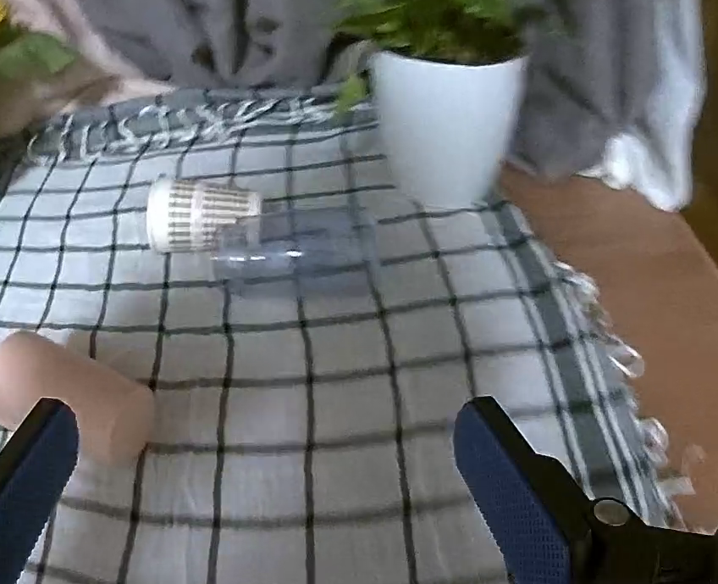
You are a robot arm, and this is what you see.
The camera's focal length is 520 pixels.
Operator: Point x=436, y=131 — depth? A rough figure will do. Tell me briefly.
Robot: It's roughly 42 cm from the lens.
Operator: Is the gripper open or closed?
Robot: The gripper is open, with its two fingers wide apart.
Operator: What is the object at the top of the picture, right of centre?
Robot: It is a green plant in a white pot.
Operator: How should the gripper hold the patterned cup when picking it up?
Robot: Gently, so it isn't crushed.
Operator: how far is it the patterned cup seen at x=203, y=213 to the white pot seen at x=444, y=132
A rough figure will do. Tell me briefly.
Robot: Just about 21 cm.
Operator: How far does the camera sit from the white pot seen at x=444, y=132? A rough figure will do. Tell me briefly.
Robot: Looks like 42 cm.
